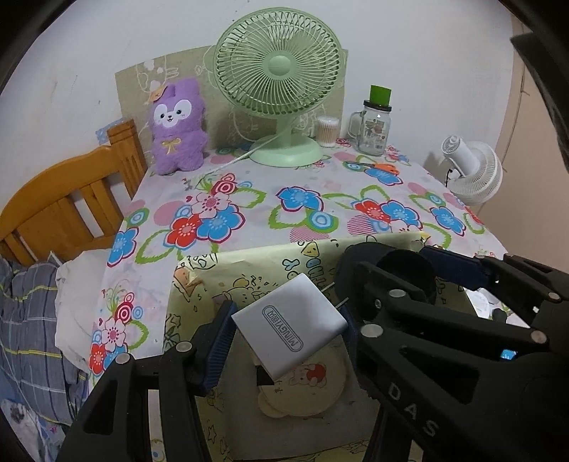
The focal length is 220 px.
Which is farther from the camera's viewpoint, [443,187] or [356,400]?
[443,187]

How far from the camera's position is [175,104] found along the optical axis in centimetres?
34.6

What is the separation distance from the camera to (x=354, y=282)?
4.72 inches

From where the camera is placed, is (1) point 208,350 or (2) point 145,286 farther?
(2) point 145,286

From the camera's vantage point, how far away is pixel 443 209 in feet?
1.153

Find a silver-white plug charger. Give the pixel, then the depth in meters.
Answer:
(290, 328), 0.096 meters

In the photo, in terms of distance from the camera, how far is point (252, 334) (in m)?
0.094

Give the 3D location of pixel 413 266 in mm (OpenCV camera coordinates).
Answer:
(81, 12, 122)

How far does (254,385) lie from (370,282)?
0.413 feet

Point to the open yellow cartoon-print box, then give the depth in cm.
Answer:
[199,284], 14.0 cm

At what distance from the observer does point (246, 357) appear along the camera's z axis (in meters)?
0.169

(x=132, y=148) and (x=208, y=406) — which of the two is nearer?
(x=208, y=406)

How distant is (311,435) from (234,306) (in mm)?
128

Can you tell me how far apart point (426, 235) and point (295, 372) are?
0.510 ft

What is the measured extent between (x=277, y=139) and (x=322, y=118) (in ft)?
0.480

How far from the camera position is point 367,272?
110mm

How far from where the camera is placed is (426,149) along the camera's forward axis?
68.8cm

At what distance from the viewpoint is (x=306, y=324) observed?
9.8 centimetres

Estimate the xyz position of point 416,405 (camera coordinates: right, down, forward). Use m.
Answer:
(0.031, 0.038, 0.035)
